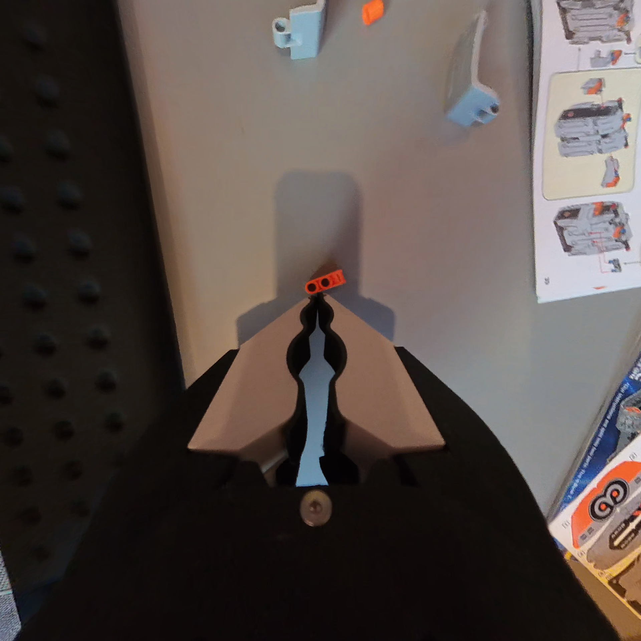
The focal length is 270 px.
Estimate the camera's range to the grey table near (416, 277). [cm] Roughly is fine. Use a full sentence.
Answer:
The camera sees the grey table near (416, 277) at a depth of 16 cm.
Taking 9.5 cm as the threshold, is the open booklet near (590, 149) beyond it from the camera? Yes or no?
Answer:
Yes
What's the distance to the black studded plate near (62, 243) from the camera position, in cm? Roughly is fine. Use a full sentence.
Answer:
Seen from the camera, the black studded plate near (62, 243) lies at a depth of 12 cm.
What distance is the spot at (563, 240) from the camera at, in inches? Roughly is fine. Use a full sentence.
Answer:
The z-distance from the camera to the spot at (563, 240) is 6 in.
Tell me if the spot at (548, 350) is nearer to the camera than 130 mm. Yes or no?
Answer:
No
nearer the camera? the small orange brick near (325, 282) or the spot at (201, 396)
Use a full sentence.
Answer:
Of the small orange brick near (325, 282) and the spot at (201, 396), nearest the camera position is the spot at (201, 396).
